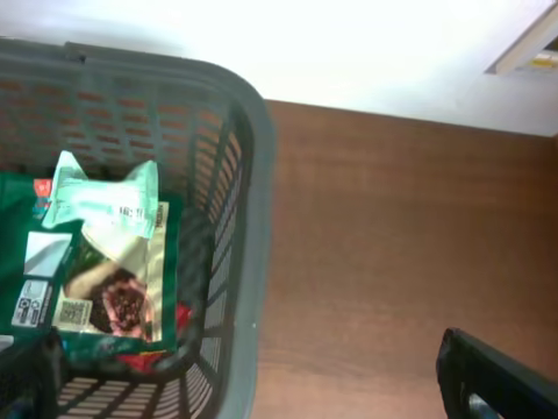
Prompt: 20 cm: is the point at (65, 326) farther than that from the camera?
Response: Yes

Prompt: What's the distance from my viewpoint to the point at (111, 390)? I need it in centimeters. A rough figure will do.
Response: 38 cm

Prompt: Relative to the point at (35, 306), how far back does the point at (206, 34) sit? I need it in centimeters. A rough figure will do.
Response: 16 cm

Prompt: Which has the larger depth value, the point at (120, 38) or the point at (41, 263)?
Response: The point at (120, 38)

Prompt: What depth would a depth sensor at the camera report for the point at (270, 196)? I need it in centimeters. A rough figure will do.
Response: 27 cm

